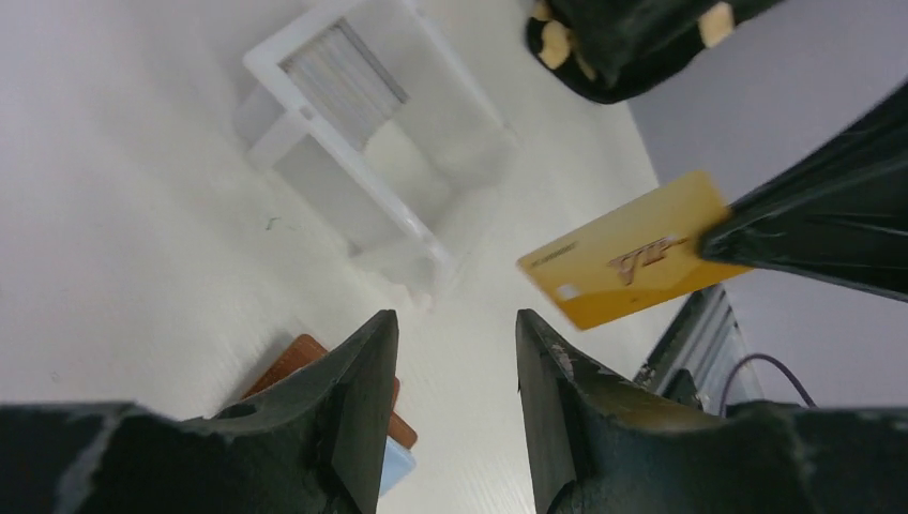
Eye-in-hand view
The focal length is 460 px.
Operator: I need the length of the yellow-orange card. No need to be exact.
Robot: 82 mm
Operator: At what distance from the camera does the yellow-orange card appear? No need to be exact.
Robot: 200 mm
